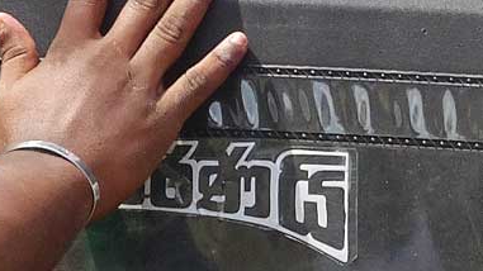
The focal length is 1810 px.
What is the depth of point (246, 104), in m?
1.074
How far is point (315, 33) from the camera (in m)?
1.071
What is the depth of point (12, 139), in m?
1.063
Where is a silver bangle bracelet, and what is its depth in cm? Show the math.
Location: (71, 160)
Edge pixels: (20, 142), (99, 193)
Span in pixels = sqrt((99 - 20)^2 + (193 - 142)^2) = 94 px
True span: about 5.4 cm
Depth = focal length * true span / span in pixels = 1810 * 5.4 / 94 = 104.0 cm
